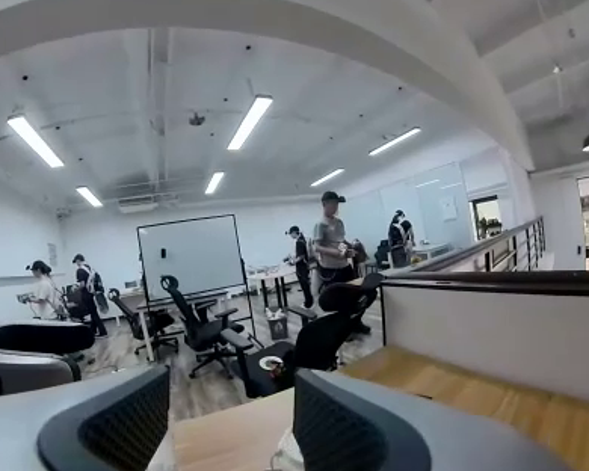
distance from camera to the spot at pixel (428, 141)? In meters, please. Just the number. 4.96
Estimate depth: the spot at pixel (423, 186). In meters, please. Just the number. 5.18
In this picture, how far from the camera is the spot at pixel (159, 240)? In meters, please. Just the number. 2.31
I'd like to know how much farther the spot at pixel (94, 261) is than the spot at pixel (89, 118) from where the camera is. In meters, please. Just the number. 1.95
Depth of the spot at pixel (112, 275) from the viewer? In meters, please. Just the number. 4.22
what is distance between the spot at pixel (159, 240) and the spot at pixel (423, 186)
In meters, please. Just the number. 5.45
